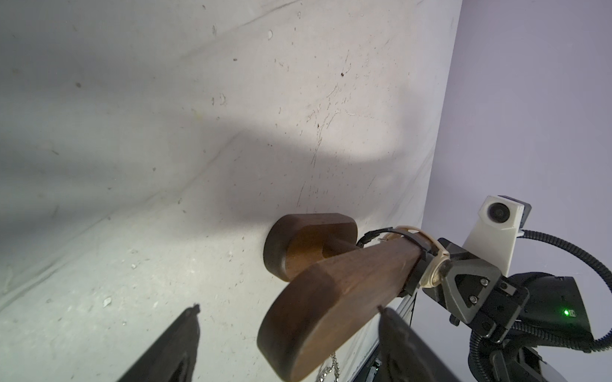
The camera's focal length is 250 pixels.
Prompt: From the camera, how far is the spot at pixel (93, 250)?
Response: 0.107 m

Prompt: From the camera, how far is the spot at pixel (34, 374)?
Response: 0.100 m

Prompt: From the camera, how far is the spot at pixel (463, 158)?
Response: 0.622 m

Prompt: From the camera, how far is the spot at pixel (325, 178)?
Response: 0.245 m

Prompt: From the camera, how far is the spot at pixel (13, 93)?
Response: 0.078 m

